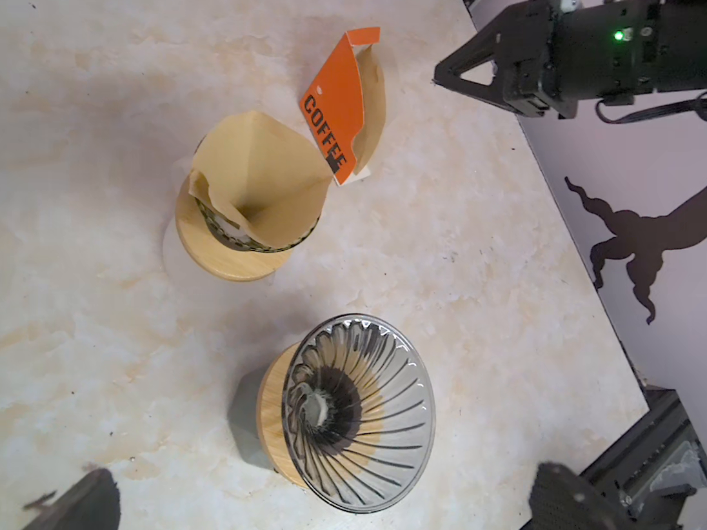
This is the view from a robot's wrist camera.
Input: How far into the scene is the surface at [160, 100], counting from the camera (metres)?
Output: About 0.437 m.
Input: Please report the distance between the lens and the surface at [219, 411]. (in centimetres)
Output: About 38.4 cm.
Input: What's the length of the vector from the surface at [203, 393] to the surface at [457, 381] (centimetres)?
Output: Somewhere around 29.3 cm.
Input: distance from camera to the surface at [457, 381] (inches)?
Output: I'd say 20.6 in.
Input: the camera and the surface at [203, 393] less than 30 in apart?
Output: yes
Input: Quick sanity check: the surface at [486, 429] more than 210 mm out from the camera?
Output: yes
